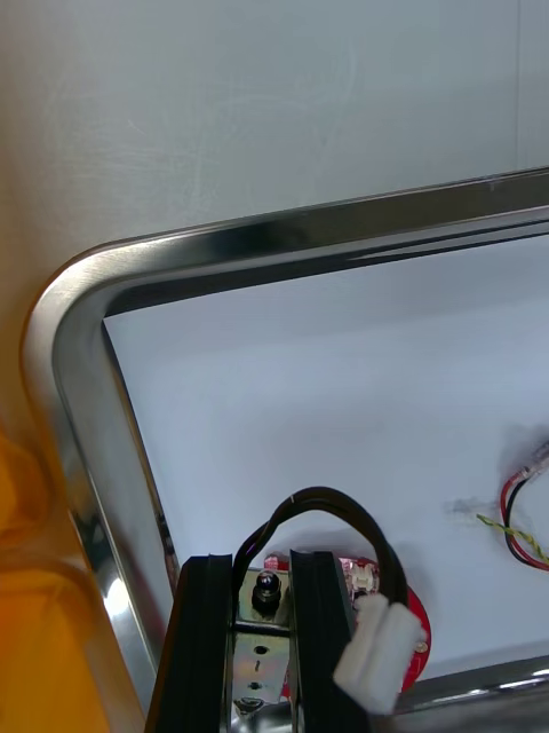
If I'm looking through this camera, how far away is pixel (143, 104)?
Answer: Its depth is about 5.7 in.
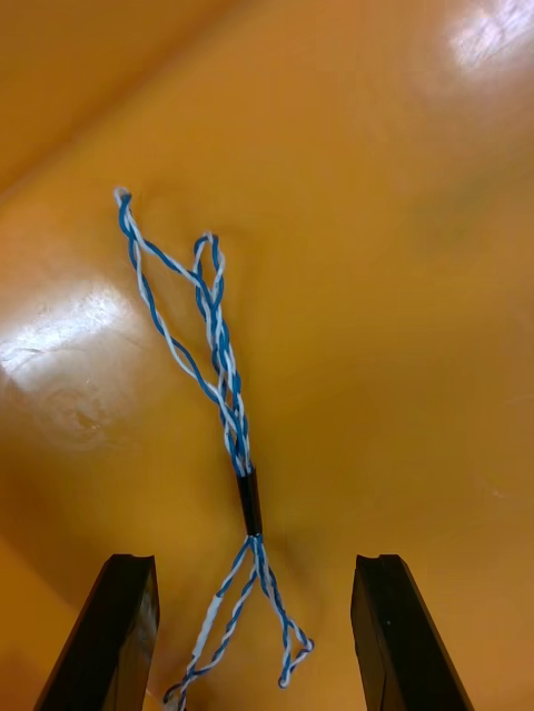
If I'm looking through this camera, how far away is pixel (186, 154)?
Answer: Its depth is about 4.1 in.
